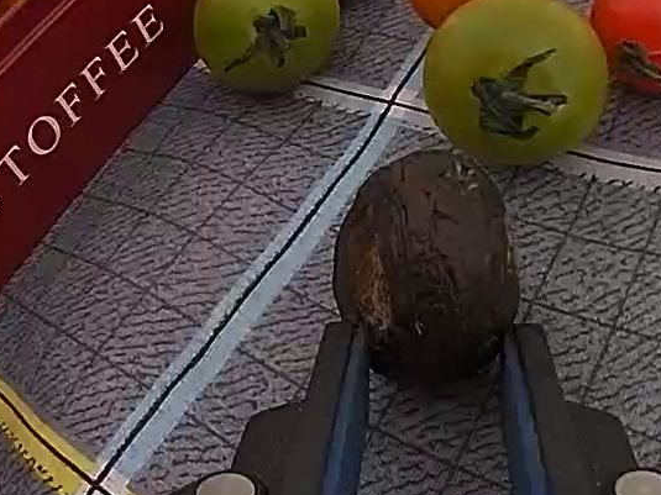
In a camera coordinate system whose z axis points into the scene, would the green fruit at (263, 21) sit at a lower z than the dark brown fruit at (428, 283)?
no
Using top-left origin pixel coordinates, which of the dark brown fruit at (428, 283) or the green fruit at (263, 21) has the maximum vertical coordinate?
the dark brown fruit
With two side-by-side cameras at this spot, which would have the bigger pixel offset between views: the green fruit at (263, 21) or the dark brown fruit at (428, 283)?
the dark brown fruit
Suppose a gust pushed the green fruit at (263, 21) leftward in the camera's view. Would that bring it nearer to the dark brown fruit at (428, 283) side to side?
no
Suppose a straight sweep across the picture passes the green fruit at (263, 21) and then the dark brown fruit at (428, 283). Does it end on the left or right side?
right
